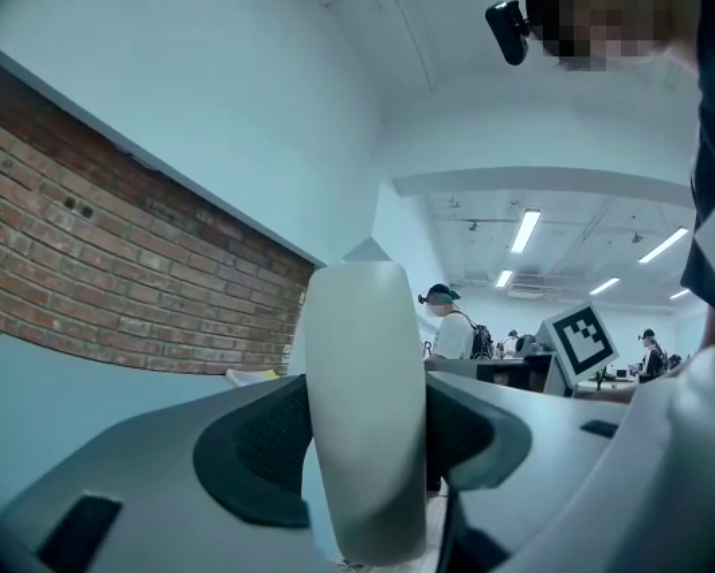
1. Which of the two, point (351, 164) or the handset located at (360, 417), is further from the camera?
point (351, 164)
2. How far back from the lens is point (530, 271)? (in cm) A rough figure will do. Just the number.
407
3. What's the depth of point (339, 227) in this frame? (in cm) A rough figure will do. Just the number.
118
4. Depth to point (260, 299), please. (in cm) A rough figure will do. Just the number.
93
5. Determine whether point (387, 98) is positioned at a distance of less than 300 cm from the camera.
Yes
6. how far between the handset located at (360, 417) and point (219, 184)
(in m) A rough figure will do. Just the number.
0.80
